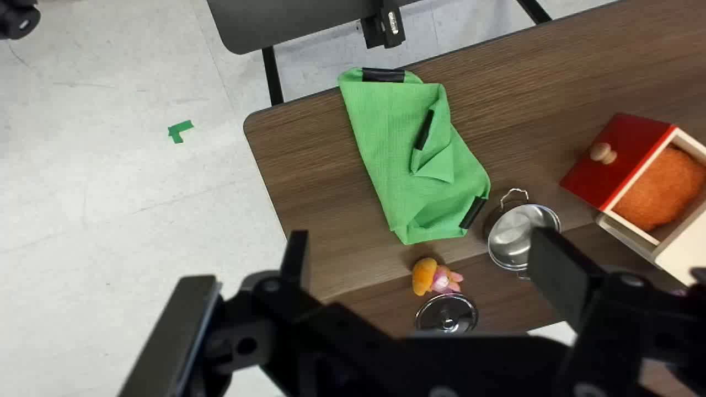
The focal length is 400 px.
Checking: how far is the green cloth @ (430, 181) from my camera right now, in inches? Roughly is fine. Its depth is about 20 inches.
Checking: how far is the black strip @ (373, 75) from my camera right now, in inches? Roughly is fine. Its depth is about 18 inches.
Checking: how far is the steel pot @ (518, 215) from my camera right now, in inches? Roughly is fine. Its depth is about 22 inches.
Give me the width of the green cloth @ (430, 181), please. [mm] Approximately 117 millimeters.
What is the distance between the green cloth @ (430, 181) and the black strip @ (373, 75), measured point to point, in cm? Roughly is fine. They're about 14 centimeters apart.
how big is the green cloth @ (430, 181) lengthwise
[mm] My estimate is 214 millimeters.
